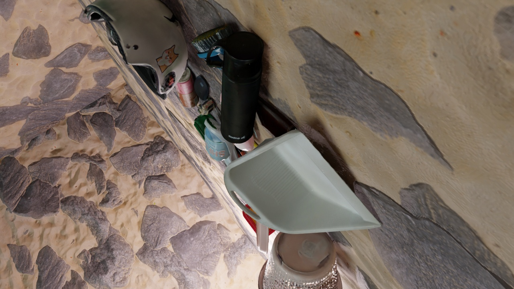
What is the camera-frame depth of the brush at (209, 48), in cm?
65.8
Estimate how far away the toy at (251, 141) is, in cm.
88.3
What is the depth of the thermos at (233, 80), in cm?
65.3
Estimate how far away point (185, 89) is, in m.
1.068
